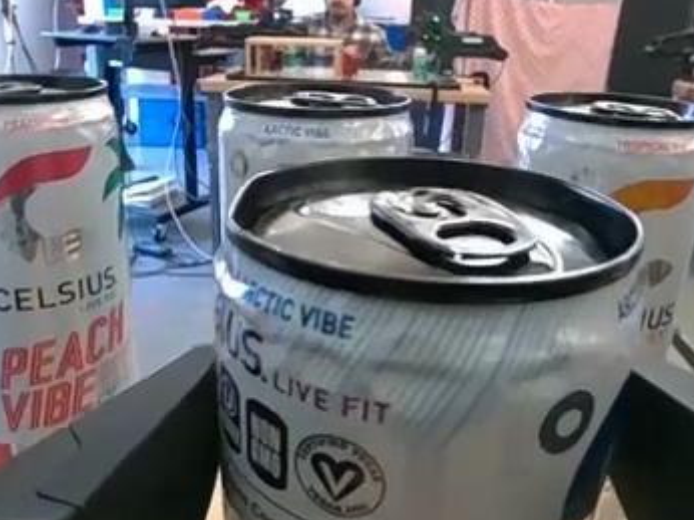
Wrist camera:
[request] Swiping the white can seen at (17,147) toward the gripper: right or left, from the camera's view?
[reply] right
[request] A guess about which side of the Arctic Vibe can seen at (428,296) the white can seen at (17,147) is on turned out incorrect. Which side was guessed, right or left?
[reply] right
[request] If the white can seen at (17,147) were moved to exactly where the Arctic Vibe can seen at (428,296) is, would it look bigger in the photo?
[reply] yes
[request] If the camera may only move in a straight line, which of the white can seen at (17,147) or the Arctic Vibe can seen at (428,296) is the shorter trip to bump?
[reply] the Arctic Vibe can
